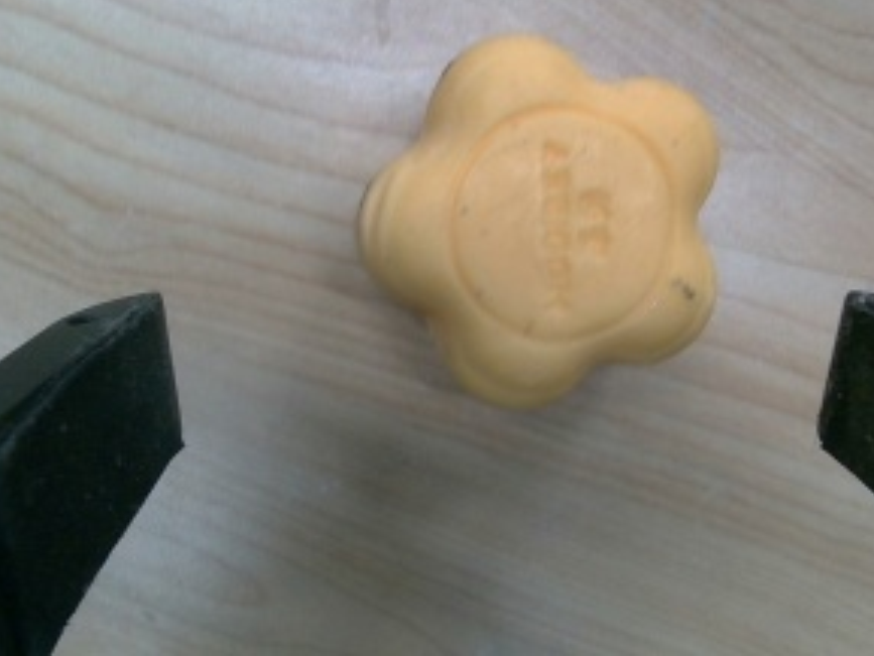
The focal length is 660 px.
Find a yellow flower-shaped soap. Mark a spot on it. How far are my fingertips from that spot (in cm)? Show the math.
Where the fingertips would meet: pixel (513, 331), depth ≈ 11.2 cm
Yellow flower-shaped soap: pixel (530, 240), depth ≈ 10.5 cm
Forward = object depth - fingertip depth = 10.5 - 11.2 = -0.7 cm
Right of the fingertips ≈ 0.2 cm
Down from the fingertips ≈ -1.5 cm
Total distance = √(forward² + right² + down²) = √((-0.7)² + 0.2² + (-1.5)²) = 1.7 cm
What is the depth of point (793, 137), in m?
0.144
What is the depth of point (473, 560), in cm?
14.4
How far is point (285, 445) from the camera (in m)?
0.138
